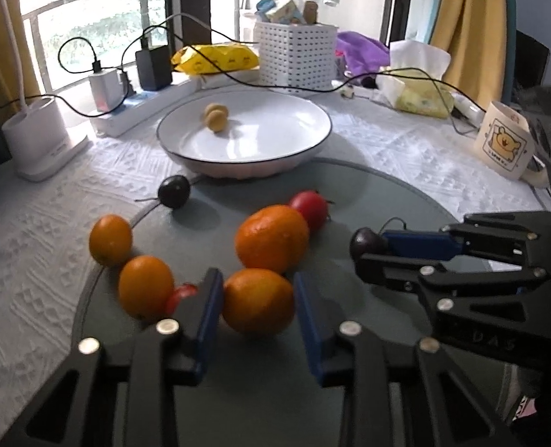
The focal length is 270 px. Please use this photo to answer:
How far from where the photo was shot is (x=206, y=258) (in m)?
0.172

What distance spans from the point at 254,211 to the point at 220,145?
0.315 ft

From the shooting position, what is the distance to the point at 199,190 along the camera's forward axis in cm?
21.7

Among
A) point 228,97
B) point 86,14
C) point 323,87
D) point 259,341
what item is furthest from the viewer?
point 86,14

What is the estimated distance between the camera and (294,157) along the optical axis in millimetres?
203

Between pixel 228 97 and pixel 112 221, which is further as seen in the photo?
pixel 228 97

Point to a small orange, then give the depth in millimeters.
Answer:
[259,301], 114 millimeters

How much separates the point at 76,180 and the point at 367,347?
292 mm

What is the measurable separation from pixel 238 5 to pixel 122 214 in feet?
7.305

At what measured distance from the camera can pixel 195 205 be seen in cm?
20.5

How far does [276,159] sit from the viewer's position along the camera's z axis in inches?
7.70

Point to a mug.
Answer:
(505,146)

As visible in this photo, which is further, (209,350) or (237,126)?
(237,126)

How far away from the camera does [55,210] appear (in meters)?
0.191

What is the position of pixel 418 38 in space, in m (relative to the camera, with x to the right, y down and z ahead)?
(0.857, -1.048, 1.105)

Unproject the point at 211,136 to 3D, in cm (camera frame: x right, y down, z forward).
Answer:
(-6.7, -9.2, 26.8)

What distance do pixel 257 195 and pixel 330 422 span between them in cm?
17.3

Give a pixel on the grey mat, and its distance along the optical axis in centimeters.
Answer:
[259, 409], 11.0 centimeters

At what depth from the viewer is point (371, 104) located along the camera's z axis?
1.219 ft

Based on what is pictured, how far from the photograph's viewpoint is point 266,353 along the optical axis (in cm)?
13.2
